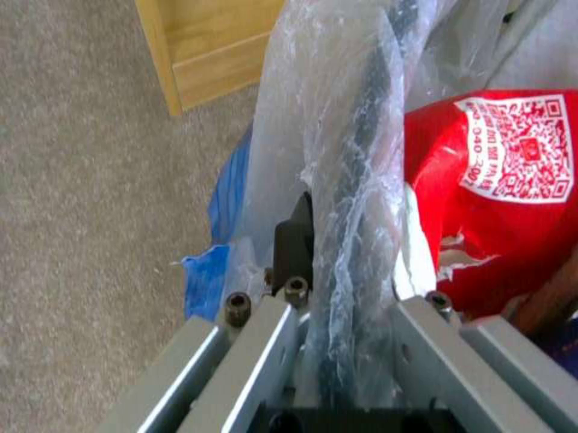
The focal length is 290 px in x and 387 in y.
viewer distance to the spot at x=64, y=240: 33.8 centimetres.
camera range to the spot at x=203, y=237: 37.6 centimetres.
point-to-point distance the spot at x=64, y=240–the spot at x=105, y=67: 17.1 centimetres.
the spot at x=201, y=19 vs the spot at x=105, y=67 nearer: The spot at x=201, y=19.
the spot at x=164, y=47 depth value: 28.1 centimetres.
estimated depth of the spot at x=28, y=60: 35.3 centimetres.
